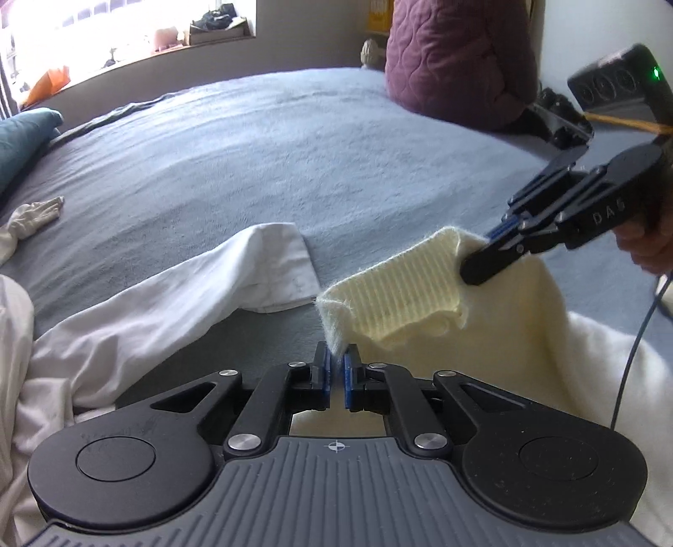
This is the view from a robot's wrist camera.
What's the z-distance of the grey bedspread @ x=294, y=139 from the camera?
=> It's roughly 51.3 cm from the lens.
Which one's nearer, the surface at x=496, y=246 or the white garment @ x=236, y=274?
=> The surface at x=496, y=246, I think.
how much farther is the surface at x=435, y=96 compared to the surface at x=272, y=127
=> Just about 10.2 cm.
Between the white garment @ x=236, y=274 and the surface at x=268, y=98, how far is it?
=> It's about 65.7 cm.
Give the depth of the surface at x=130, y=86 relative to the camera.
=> Around 110.9 cm.
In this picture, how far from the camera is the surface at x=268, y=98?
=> Looks like 71.5 cm.
